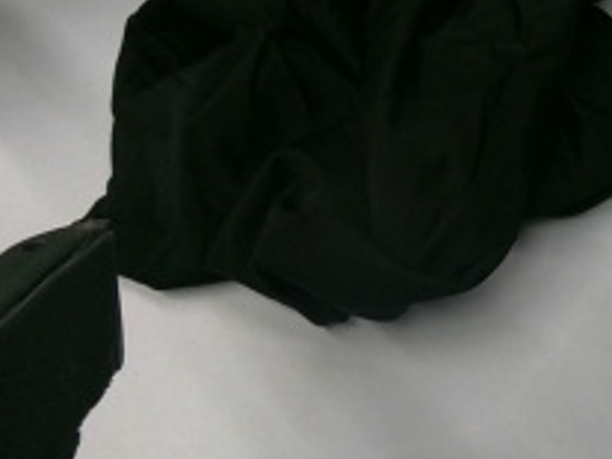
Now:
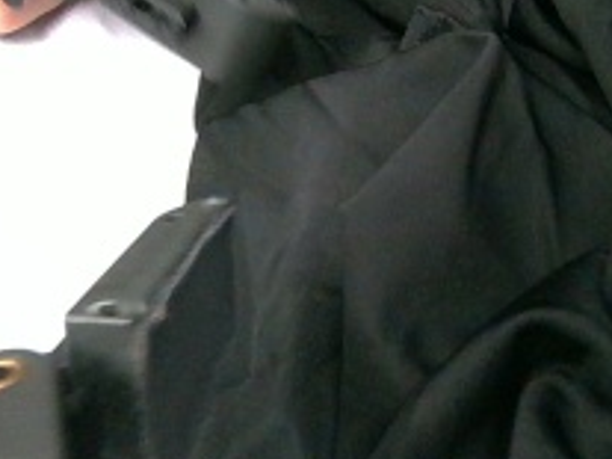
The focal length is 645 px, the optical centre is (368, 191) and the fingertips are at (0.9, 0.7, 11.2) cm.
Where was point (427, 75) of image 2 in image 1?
[229, 55]
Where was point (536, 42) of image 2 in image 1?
[295, 34]
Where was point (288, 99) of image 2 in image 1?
[165, 82]
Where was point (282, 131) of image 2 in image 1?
[163, 98]
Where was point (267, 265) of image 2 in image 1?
[162, 165]
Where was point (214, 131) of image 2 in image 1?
[125, 108]
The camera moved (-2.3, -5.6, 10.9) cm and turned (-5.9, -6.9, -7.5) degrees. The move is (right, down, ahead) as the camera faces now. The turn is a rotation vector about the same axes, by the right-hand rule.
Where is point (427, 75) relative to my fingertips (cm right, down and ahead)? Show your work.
Same point in image 1: (229, 55)
Lens distortion: small
Corrected for the turn = (229, 55) rotated by (5.9, 6.9, 7.5) degrees = (329, -25)
Disparity in y = -25 - 75 = -100 px
Pixels from centre = -25 - 191 = -216 px
Depth = (focal length * move down - pixels from centre * move ahead) / disparity = (645 * (-5.6) - (-216) * 10.9) / (-100) = (-3612 - (-2354.4)) / (-100) = -1257.6 / (-100) = 12.6 cm
Right of the camera = (x - centre x) * depth / focal length = (427 - 368) * 12.6 / 645 = 1.2 cm
Down from the camera = (y - centre y) * depth / focal length = (75 - 191) * 12.6 / 645 = -2.3 cm
Offset = (right, down, depth) - fingertips = (1.2, -2.3, 12.6) - (0.9, 0.7, 11.2) = (0.3, -3.0, 1.4) cm
Between the fingers? no
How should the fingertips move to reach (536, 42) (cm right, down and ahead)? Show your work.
Same point in image 1: (295, 34)
Lens distortion: small
Corrected for the turn = (295, 34) rotated by (5.9, 6.9, 7.5) degrees = (398, -41)
Disparity in x = 398 - 536 = -138 px
Pixels from centre = 398 - 368 = 30 px
Depth = (focal length * move right - pixels from centre * move ahead) / disparity = (645 * (-2.3) - 30 * 10.9) / (-138) = (-1483.5 - 327) / (-138) = -1810.5 / (-138) = 13.1 cm
Right of the camera = (x - centre x) * depth / focal length = (536 - 368) * 13.1 / 645 = 3.4 cm
Down from the camera = (y - centre y) * depth / focal length = (42 - 191) * 13.1 / 645 = -3.0 cm
Offset = (right, down, depth) - fingertips = (3.4, -3.0, 13.1) - (0.9, 0.7, 11.2) = (2.5, -3.7, 1.9) cm
Between the fingers? no
